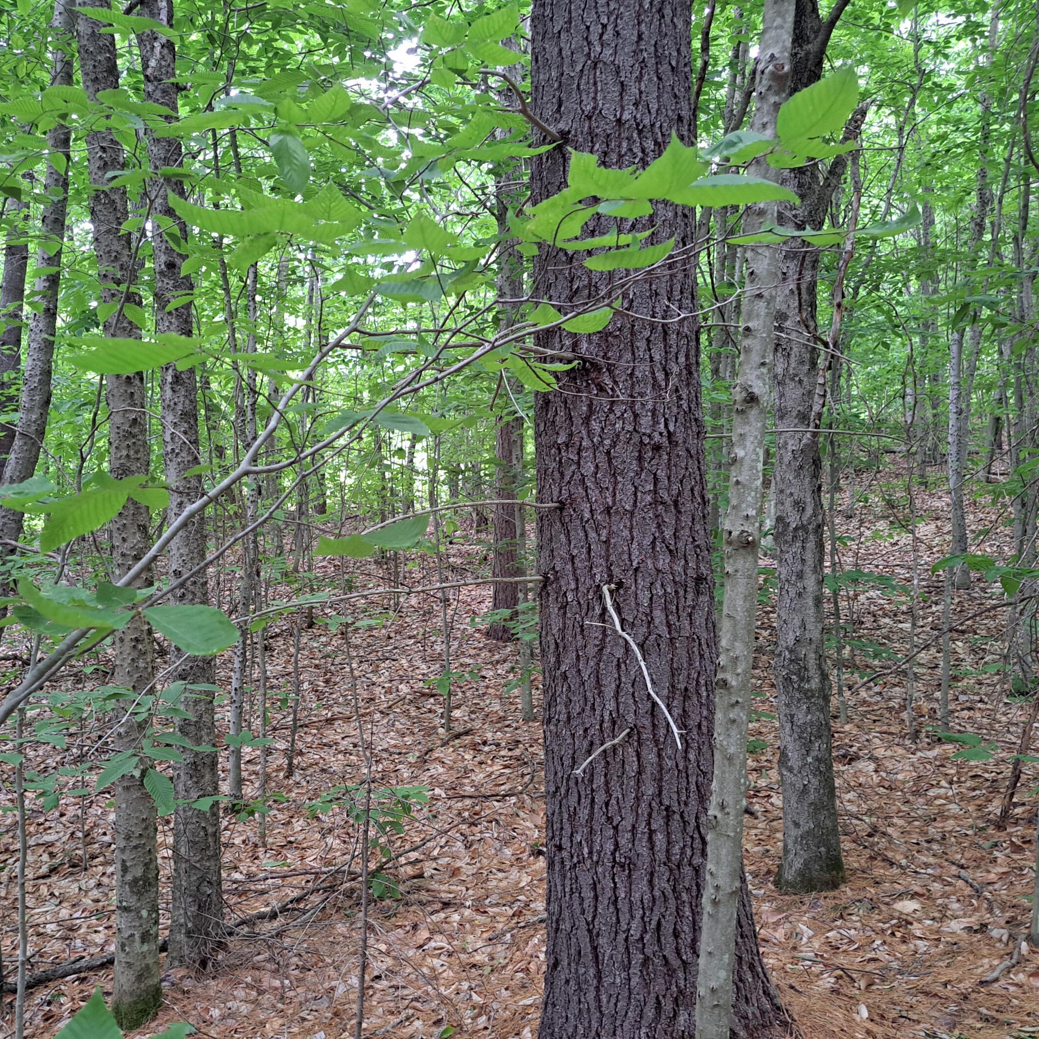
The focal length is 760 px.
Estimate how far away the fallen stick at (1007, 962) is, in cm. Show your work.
Endpoints: (1026, 934), (981, 985)
Physical size ≈ 28.9 cm
Apparent size = √((1026 - 981)² + (985 - 934)²) = 68 px
Depth = focal length · physical size / apparent size = 760 · 28.9 / 68 = 323.0 cm
